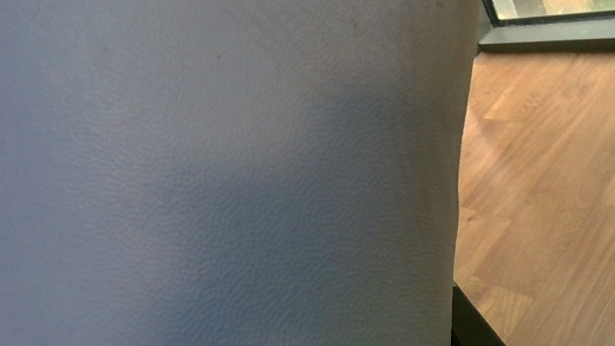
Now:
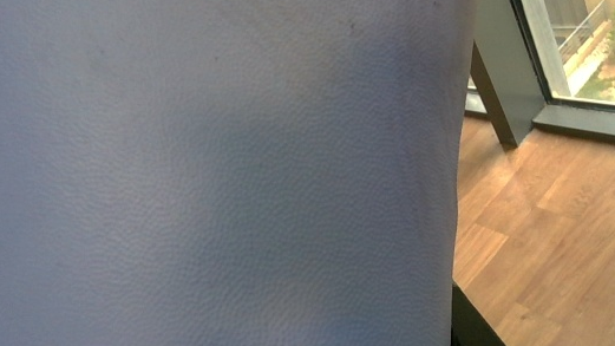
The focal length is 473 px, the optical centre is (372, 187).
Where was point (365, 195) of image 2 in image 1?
moved
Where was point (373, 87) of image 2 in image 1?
moved
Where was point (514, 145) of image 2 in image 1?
hidden
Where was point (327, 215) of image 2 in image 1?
moved
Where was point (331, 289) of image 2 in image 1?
moved
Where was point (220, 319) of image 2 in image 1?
moved
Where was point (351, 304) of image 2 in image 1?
moved
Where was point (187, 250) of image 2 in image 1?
moved
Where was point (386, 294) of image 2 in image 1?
moved
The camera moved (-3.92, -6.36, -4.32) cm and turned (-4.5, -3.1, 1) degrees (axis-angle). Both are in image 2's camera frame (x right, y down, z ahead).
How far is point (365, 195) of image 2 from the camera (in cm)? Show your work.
Same point in image 1: it moved, so can't triangulate
Depth by eye ≈ 6.5 cm
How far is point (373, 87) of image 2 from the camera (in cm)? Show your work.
Same point in image 1: it moved, so can't triangulate
Depth by eye ≈ 6.5 cm
